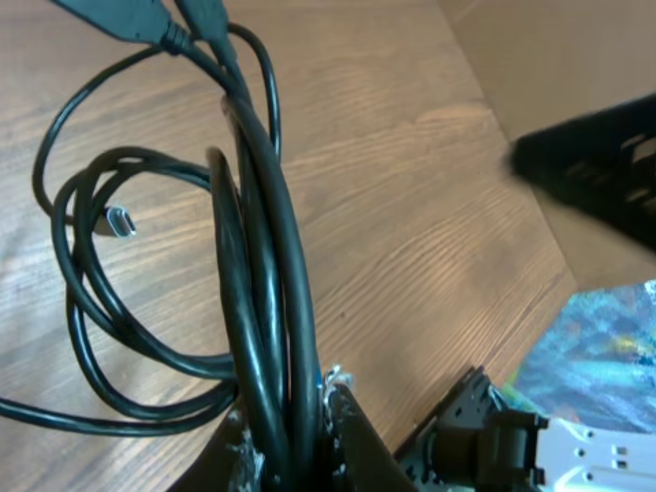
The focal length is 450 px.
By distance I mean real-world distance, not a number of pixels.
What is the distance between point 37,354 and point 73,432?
0.223 ft

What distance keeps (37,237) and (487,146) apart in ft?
2.467

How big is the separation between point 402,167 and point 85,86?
43.7 centimetres

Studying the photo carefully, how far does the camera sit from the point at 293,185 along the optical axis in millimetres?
543

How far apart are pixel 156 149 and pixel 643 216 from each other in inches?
16.56

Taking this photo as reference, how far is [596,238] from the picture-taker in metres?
0.862

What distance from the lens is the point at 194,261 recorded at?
441 millimetres

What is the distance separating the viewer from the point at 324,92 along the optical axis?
62.3 cm

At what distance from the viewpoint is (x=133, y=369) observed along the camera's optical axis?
1.245 ft

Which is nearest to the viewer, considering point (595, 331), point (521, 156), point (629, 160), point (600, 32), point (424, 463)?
point (629, 160)

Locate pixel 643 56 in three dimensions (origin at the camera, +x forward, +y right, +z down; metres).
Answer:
(0.720, 0.496, -0.299)

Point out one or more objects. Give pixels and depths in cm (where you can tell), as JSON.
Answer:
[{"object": "colourful sheet", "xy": [647, 357], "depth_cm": 89.7}, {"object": "small plug", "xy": [119, 220]}]

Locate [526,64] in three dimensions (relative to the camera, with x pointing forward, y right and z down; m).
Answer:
(0.833, 0.366, -0.334)

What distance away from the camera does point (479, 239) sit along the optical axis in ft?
2.460

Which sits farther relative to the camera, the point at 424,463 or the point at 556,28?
the point at 556,28

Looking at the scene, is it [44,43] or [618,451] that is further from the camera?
[44,43]

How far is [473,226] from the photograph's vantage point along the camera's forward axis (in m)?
0.749

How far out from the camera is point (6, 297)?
0.338m
